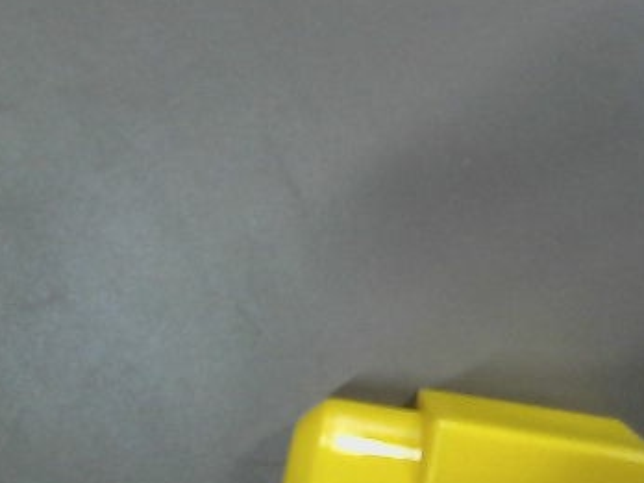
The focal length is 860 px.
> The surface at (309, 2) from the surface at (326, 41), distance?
7 mm.
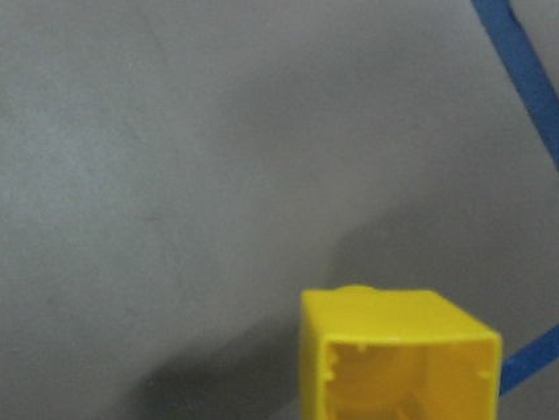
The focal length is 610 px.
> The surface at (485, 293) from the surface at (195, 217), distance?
93 mm.
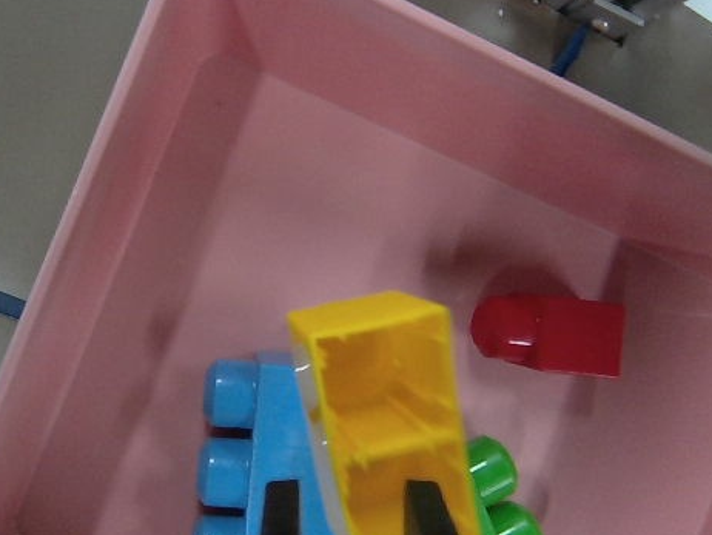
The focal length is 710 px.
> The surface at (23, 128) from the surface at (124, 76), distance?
115 mm.
